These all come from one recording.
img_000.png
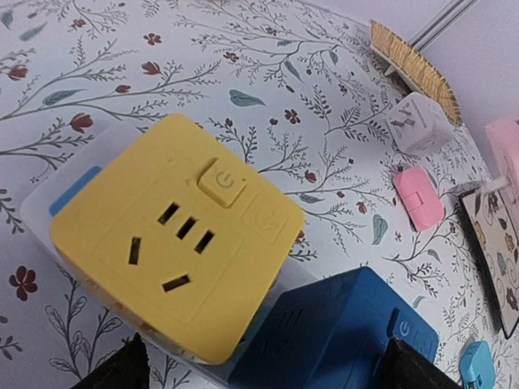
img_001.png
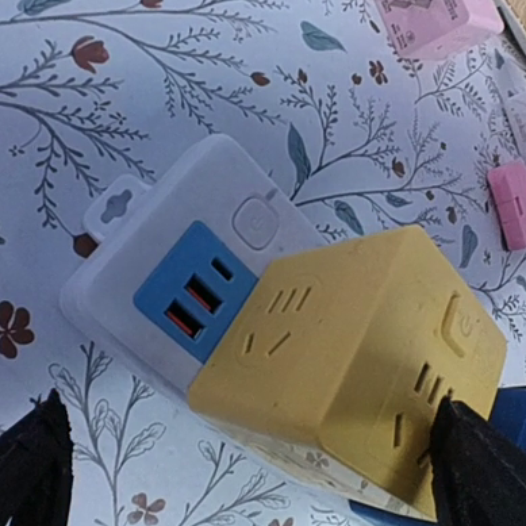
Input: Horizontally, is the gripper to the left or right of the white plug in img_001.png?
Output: right
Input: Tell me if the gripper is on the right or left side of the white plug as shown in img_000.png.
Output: left
